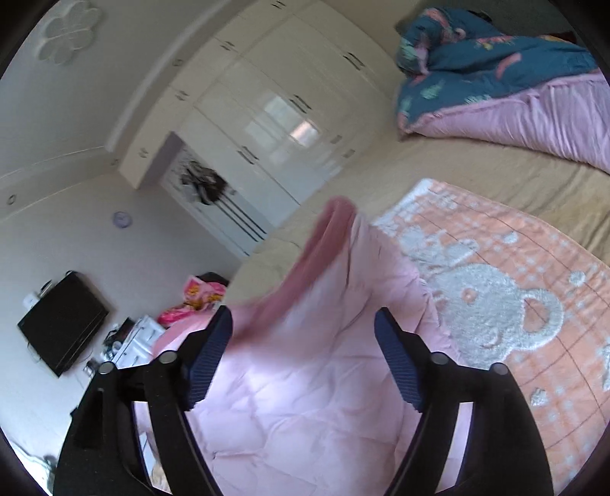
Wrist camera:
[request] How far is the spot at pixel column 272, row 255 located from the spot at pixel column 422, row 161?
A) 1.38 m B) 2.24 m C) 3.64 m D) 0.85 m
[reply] D
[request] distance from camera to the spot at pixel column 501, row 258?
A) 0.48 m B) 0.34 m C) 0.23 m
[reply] C
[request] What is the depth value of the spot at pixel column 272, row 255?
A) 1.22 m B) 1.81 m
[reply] A
